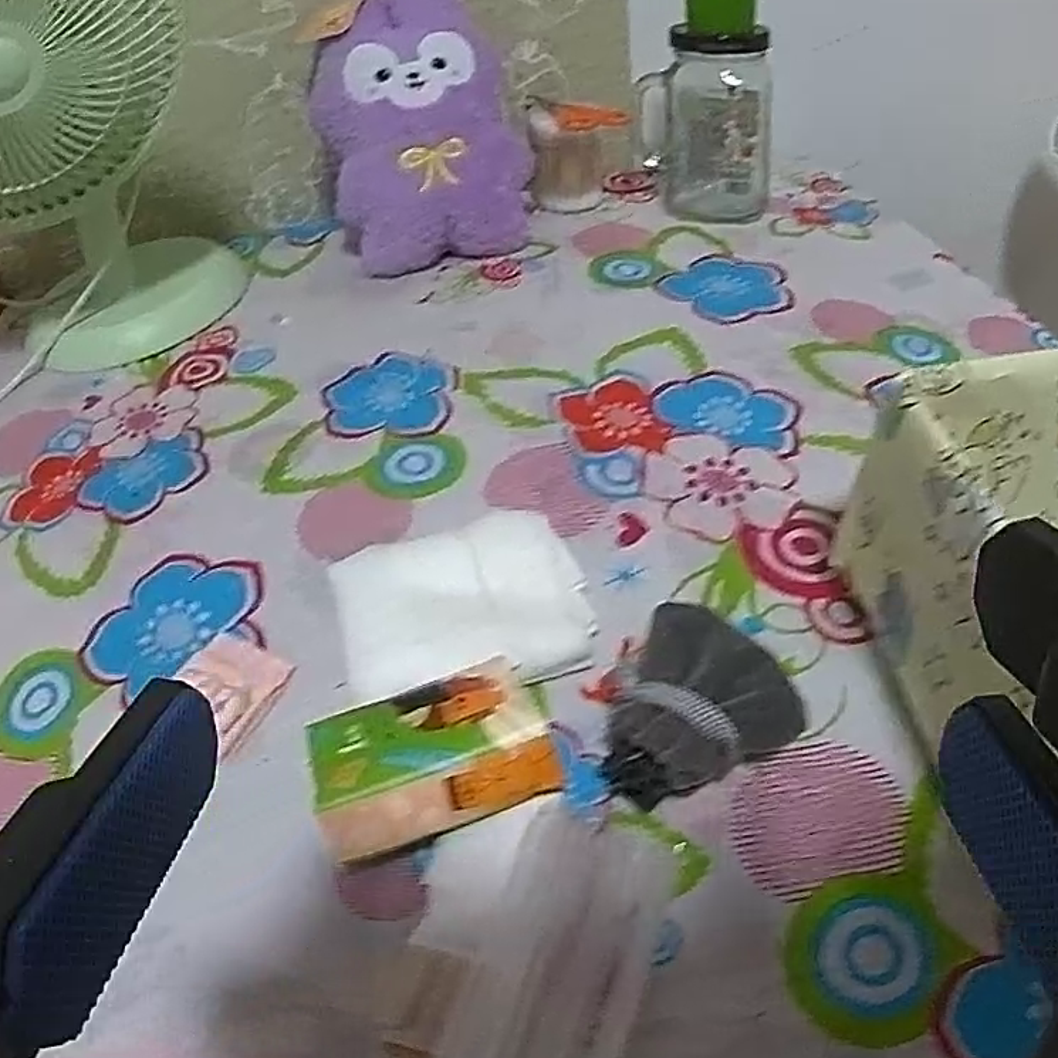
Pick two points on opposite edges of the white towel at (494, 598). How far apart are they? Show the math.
Real size ≈ 8.9 cm
Edges: (341, 625), (583, 583)
Size in pixels = √((583 - 341)² + (625 - 583)²) = 246 px
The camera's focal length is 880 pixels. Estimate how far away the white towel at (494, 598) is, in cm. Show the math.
Depth = focal length · real size / size in pixels = 880 · 8.9 / 246 = 31.8 cm
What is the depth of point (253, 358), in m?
0.499
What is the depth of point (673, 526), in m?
0.363
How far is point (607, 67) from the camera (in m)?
0.674
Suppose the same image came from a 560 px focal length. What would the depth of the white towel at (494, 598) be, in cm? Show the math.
Depth = focal length · real size / size in pixels = 560 · 8.9 / 246 = 20.3 cm
